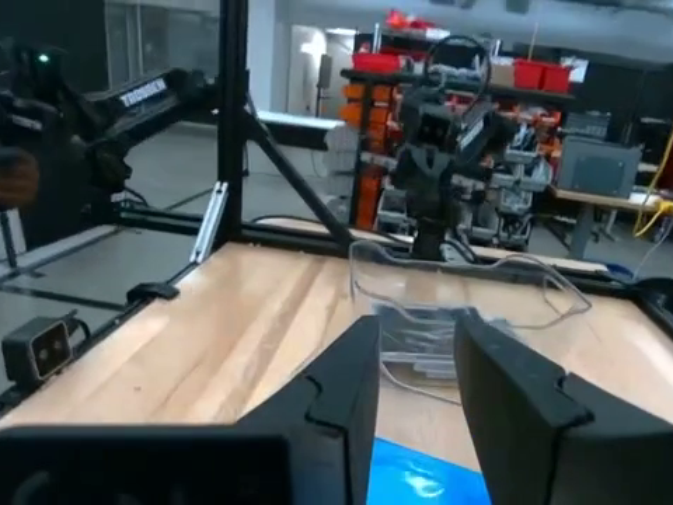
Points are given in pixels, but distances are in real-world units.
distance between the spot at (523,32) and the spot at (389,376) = 3929 millimeters.
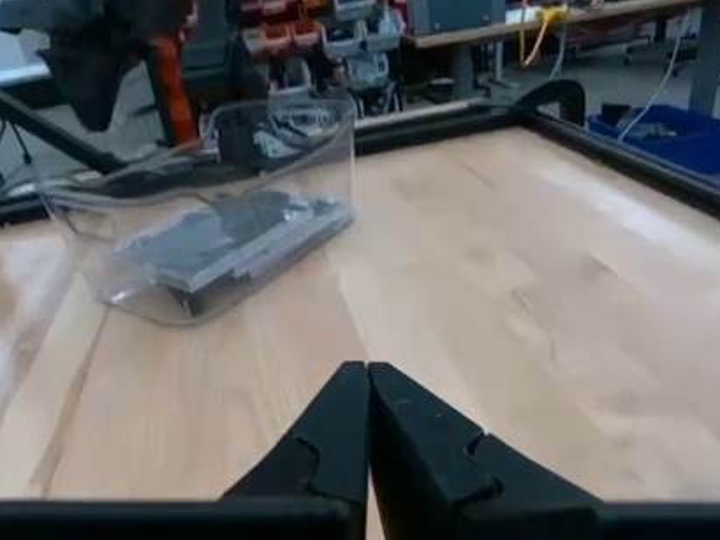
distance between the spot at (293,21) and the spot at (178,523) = 2190 millimeters.
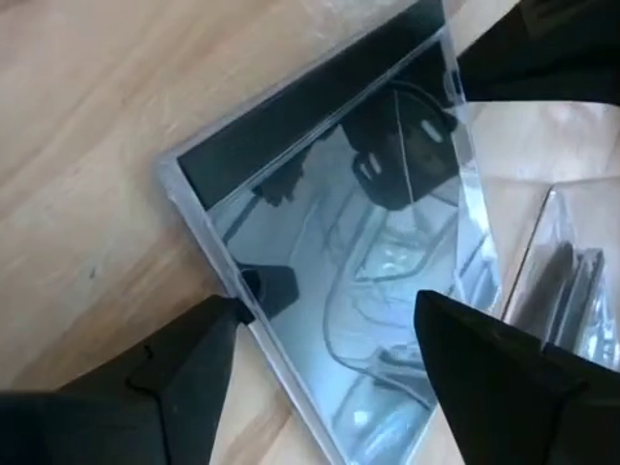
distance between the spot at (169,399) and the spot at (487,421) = 56 millimeters.
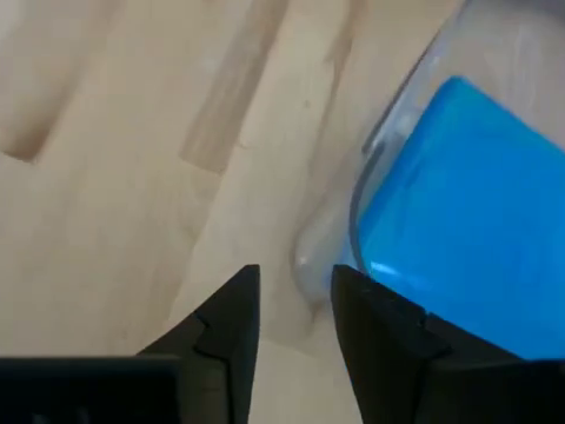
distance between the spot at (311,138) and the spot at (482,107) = 92 millimeters.
